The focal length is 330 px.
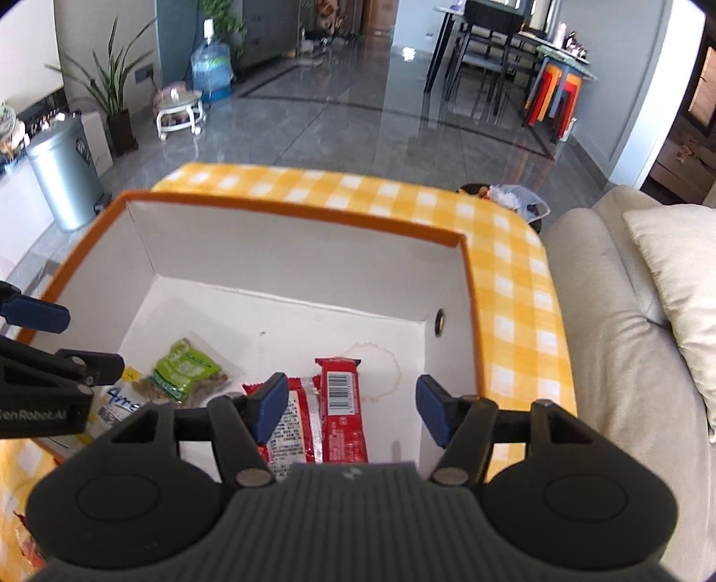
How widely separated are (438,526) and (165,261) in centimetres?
32.8

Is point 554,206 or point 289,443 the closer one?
point 289,443

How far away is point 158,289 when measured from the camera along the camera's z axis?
0.304m

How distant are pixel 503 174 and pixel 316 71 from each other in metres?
1.852

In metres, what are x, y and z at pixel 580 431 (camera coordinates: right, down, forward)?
(0.058, 0.033, 0.067)

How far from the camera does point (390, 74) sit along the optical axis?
7.912 feet

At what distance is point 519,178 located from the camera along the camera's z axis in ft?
4.662

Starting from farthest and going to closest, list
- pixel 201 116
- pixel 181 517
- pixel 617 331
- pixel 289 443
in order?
pixel 201 116
pixel 617 331
pixel 289 443
pixel 181 517

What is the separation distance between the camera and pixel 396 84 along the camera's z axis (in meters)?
2.189

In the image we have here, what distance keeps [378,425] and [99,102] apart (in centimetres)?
177.5

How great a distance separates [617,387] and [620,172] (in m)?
1.872

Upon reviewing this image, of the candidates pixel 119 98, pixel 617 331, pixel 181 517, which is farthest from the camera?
pixel 119 98

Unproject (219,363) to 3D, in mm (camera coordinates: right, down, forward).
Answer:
(-114, 51, 265)

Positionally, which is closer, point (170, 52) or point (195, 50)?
point (170, 52)

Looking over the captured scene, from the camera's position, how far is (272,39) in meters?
2.096

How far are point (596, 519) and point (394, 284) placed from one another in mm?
243

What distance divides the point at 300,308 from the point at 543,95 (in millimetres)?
2390

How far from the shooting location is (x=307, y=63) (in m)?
2.482

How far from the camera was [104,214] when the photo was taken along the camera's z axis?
21.4cm

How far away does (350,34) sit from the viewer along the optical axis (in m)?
3.757

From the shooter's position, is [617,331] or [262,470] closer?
[262,470]

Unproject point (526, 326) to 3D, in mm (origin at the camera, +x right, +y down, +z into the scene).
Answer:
(183, 25, 325)

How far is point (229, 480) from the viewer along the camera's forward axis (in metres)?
0.055
